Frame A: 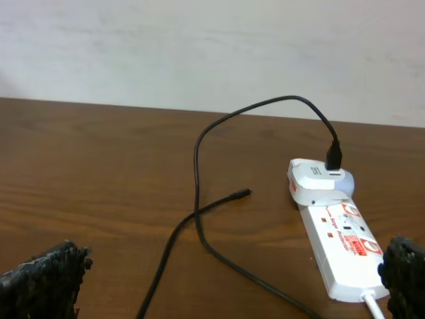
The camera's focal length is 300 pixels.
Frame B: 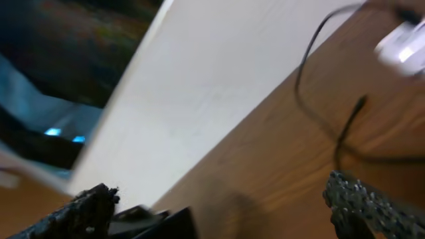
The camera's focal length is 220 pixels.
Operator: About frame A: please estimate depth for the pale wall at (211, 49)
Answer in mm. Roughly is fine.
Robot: About 559 mm.
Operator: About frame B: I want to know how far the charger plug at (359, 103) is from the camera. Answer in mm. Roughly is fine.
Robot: About 329 mm.
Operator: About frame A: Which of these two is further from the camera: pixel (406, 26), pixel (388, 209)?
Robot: Pixel (406, 26).
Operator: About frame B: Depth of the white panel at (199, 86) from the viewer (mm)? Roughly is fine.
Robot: About 629 mm.
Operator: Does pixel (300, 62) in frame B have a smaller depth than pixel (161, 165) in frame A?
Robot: No.
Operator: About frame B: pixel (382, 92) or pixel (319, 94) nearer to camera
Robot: Pixel (382, 92).
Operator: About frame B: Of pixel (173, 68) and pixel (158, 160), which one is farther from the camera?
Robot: Pixel (158, 160).
